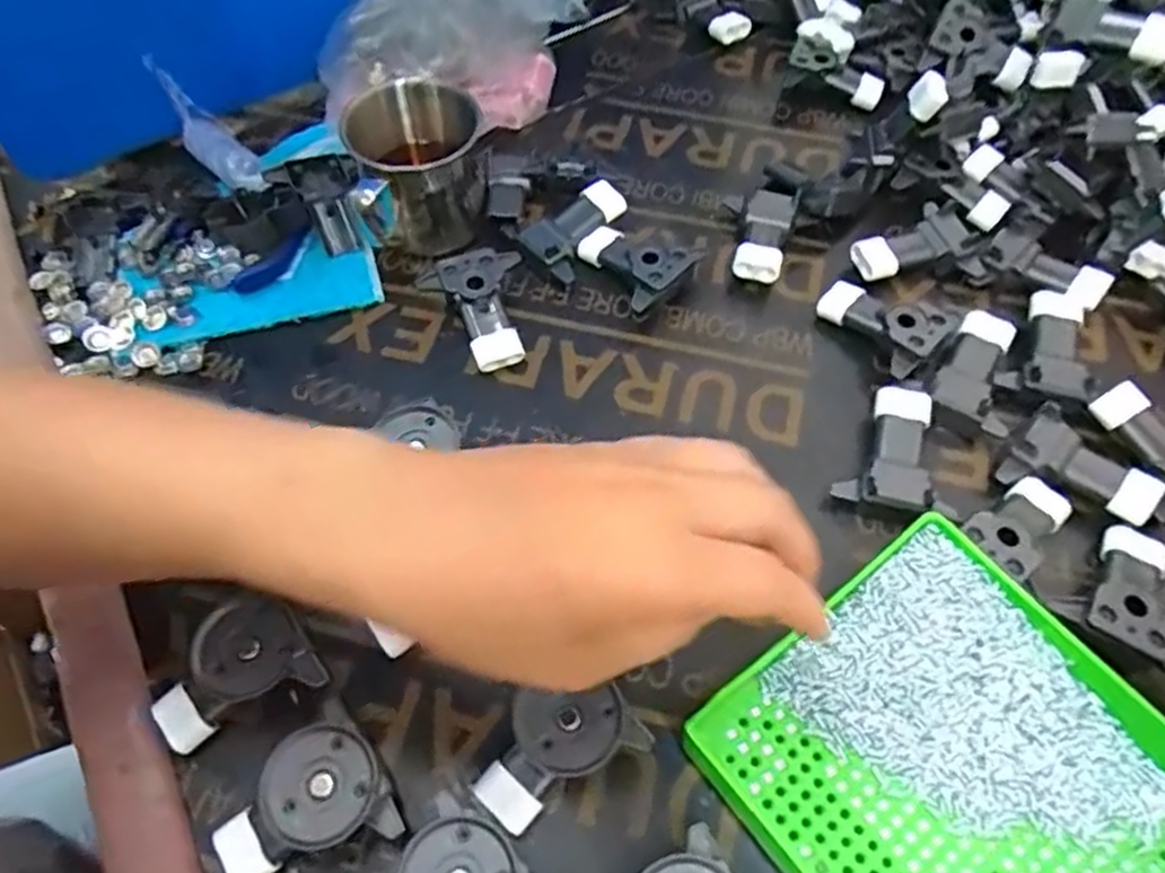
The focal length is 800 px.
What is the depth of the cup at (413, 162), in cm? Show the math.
Edge pixels: (415, 78), (415, 254)
True size ≈ 9.9 cm
Size in the image = 254 − 78 = 176 px
Depth = focal length × true size ÷ size in the image = 800 × 9.9 ÷ 176 = 45.0 cm
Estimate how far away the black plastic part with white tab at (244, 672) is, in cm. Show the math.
Edge pixels: (152, 711), (306, 633)
True size ≈ 7.2 cm
Size in the image = √((306 − 152)² + (711 − 633)²) = 173 px
Depth = focal length × true size ÷ size in the image = 800 × 7.2 ÷ 173 = 33.3 cm
